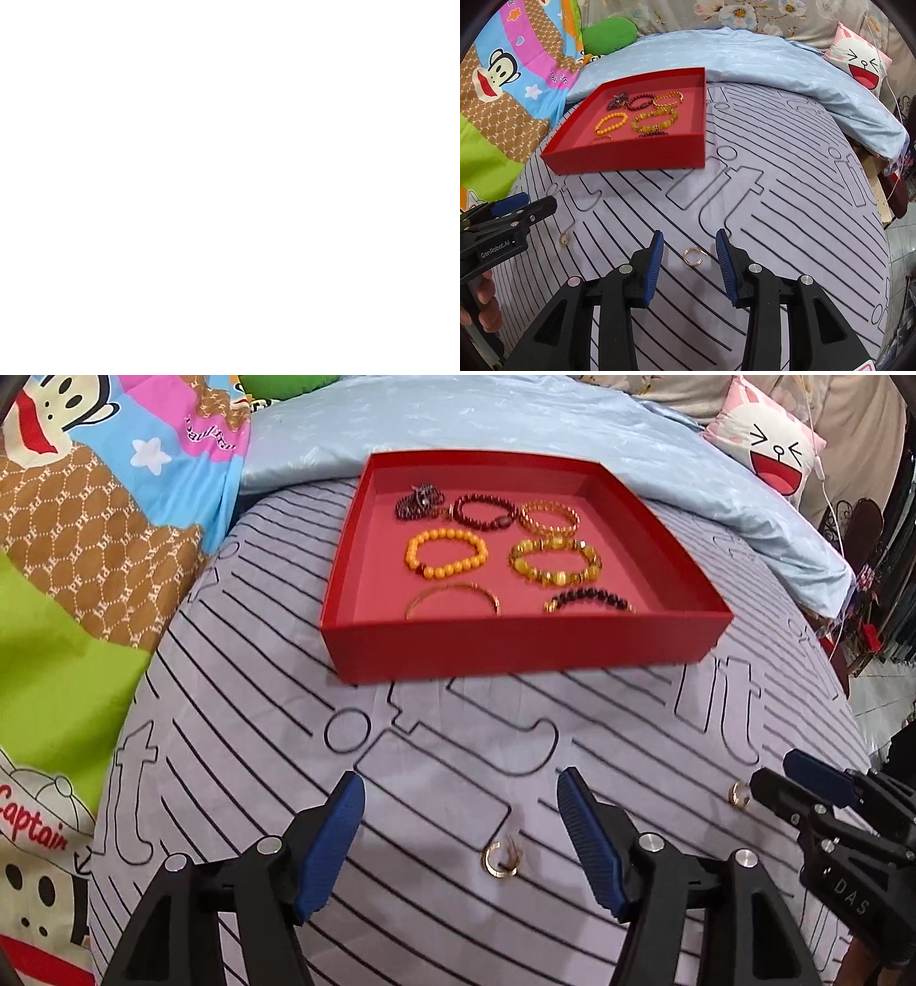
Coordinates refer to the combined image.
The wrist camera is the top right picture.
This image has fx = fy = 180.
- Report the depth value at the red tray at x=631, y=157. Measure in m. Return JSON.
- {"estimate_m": 0.191}
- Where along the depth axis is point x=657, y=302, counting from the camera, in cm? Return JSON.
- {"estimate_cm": 13.0}
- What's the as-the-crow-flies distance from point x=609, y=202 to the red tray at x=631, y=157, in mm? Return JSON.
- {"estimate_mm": 58}
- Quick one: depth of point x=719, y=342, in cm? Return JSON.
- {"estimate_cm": 10.5}
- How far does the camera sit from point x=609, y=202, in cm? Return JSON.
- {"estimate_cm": 19.3}
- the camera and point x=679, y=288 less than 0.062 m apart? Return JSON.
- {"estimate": false}
